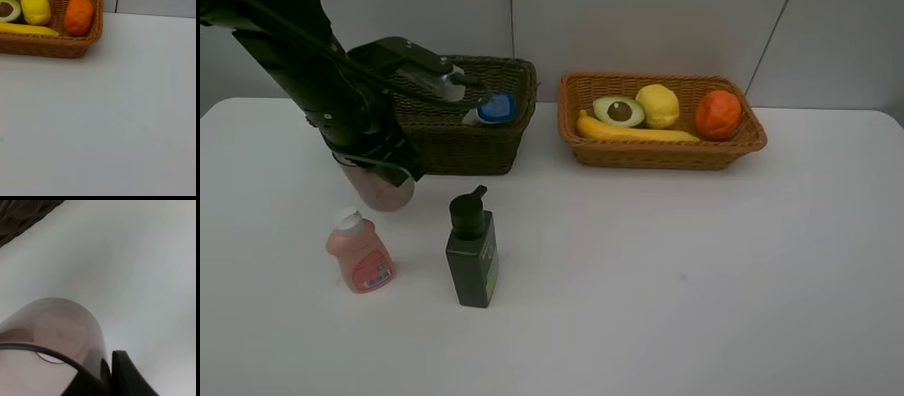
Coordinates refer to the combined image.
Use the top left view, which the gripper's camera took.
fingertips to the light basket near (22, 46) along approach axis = 0.415 m
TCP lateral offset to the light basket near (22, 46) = left: 0.115 m
